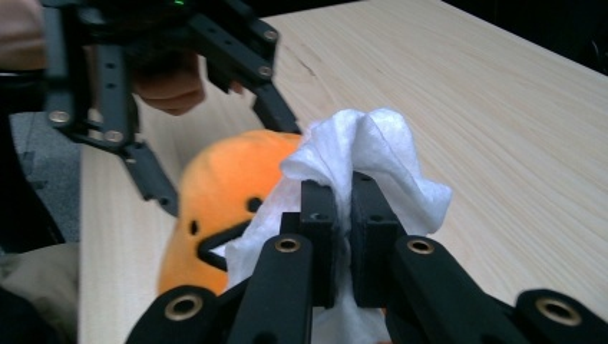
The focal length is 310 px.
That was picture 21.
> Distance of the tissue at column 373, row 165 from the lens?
102 mm
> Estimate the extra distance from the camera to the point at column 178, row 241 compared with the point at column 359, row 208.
40 mm
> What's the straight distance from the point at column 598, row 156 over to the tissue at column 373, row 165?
319 mm
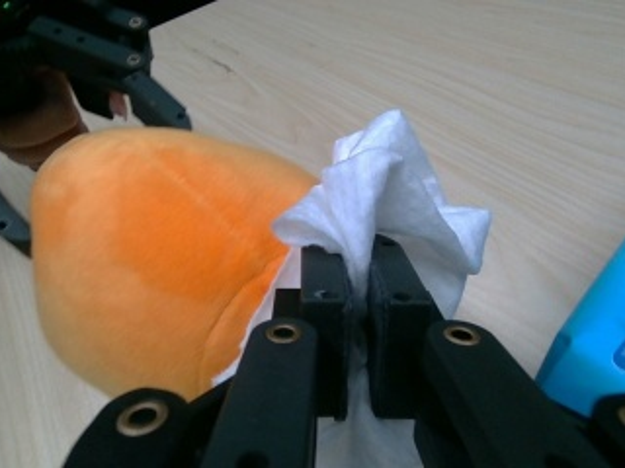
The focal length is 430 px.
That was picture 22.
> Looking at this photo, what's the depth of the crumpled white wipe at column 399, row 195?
97 mm
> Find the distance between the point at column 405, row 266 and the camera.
86 mm
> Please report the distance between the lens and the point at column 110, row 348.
113 mm
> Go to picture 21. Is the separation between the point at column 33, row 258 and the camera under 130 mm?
no
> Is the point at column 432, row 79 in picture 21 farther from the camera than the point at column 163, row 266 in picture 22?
yes
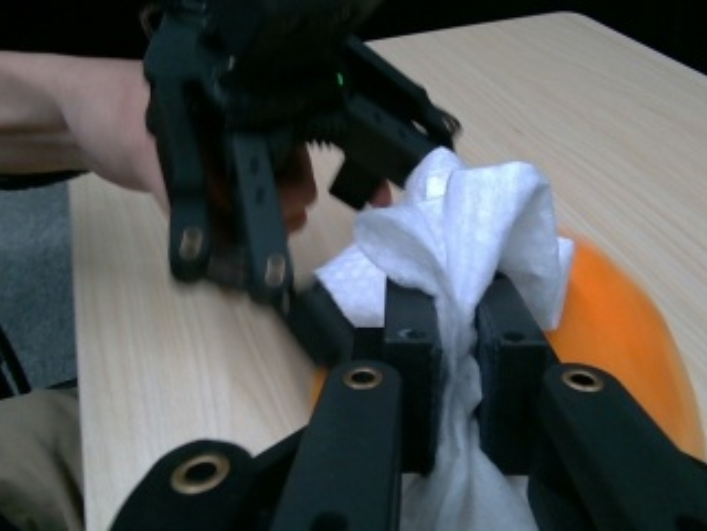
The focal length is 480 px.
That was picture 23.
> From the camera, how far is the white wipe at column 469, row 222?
91 mm
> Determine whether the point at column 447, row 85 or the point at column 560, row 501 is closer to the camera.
the point at column 560, row 501
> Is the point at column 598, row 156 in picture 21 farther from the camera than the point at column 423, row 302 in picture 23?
yes
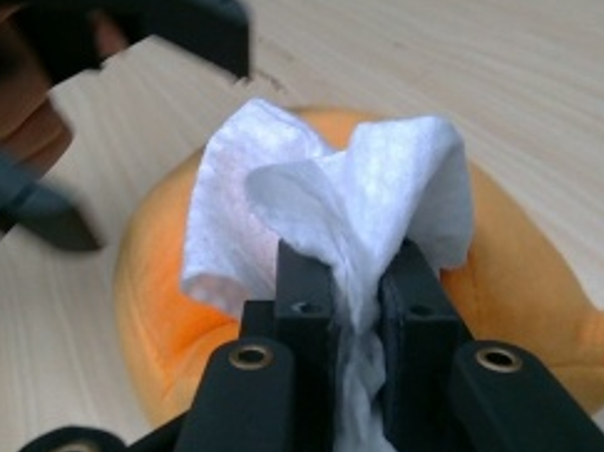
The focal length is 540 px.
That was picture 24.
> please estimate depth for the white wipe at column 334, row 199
96 mm
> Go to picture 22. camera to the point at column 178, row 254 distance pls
127 mm
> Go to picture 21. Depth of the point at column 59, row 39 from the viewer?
137 mm
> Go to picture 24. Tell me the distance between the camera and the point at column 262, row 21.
461 mm
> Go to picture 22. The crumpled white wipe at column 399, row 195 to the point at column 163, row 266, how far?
73 mm
